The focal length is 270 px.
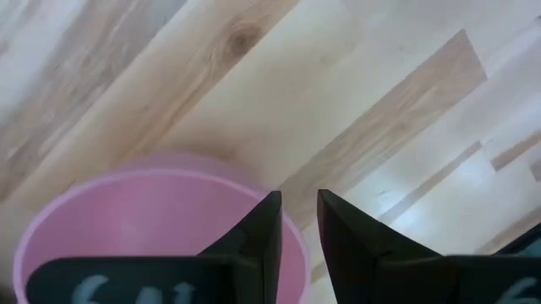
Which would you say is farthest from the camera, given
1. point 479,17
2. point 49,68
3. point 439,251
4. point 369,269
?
point 439,251

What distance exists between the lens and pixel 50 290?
0.036 metres

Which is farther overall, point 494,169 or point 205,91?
point 494,169

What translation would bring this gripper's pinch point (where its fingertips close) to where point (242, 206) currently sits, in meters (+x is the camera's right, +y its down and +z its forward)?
(-0.033, 0.019, 0.092)

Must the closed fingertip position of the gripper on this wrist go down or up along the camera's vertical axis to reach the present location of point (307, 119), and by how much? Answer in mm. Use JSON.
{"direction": "up", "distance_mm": 44}

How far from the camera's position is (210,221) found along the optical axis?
206mm

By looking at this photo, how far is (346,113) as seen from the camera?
198 mm

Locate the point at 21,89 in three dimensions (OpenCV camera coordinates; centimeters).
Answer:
(-15.0, -3.9, 16.1)

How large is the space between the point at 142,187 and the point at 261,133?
8.9 centimetres

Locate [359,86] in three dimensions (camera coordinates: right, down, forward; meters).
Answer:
(0.061, -0.048, 0.192)

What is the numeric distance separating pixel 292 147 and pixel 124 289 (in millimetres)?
172

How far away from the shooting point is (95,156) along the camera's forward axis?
184 millimetres

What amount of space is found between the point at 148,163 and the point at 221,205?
58 millimetres

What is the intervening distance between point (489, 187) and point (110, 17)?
12.79 inches

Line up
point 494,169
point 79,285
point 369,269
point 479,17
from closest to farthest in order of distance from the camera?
point 79,285 < point 369,269 < point 479,17 < point 494,169

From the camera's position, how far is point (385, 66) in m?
0.188

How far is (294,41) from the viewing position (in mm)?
173

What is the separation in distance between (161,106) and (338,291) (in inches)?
5.96

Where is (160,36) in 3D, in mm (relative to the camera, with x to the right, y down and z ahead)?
(-67, -70, 161)

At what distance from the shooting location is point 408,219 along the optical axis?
0.250 m

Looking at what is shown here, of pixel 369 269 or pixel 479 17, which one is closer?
pixel 369 269

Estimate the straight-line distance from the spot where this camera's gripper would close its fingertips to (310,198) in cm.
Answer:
11.8

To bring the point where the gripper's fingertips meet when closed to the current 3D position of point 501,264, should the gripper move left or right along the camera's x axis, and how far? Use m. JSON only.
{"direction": "right", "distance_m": 0.019}

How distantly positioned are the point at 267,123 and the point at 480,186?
207mm

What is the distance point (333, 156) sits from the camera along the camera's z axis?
21.2 centimetres

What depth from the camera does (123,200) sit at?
18.5cm

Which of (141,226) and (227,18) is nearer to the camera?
(227,18)
